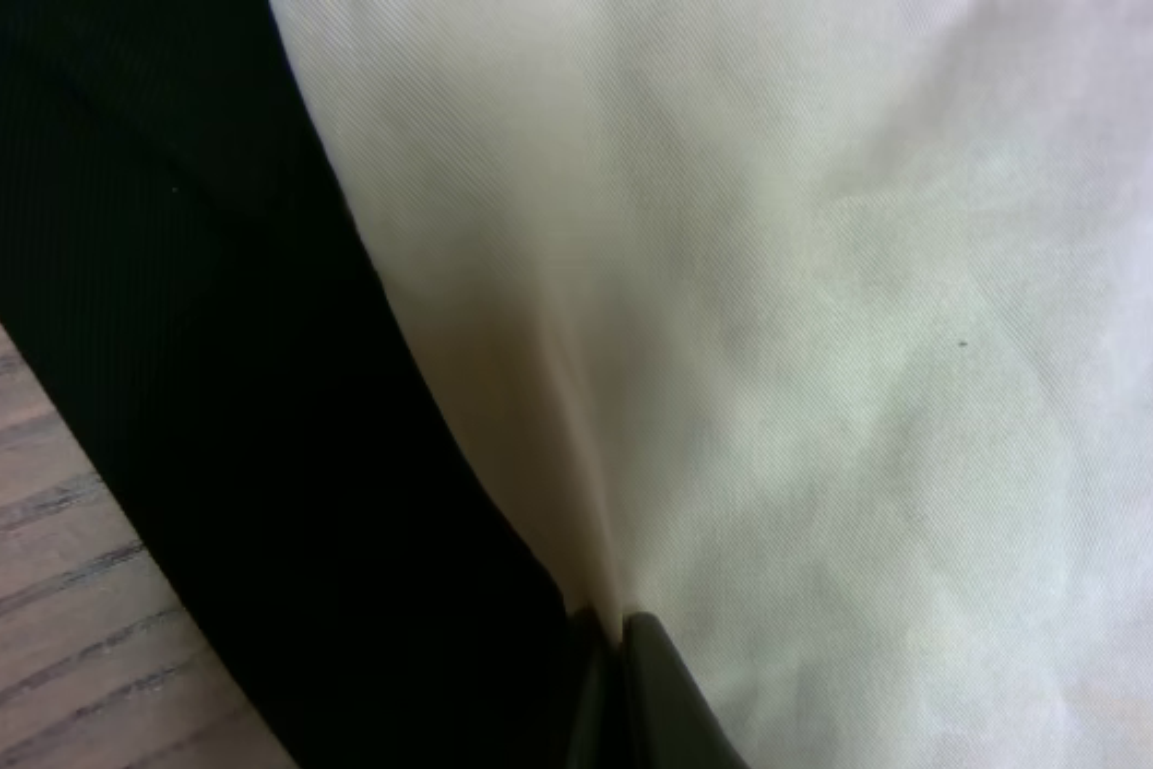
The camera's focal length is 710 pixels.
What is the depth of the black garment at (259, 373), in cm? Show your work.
Physical size ≈ 4.8 cm
Opposite edges: (90, 457), (388, 310)
Size in pixels = √((388 − 90)² + (457 − 310)²) = 332 px
Depth = focal length × physical size / size in pixels = 710 × 4.8 / 332 = 10.3 cm
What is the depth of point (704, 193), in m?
0.117
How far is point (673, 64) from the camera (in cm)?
11.4
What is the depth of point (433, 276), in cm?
10.9
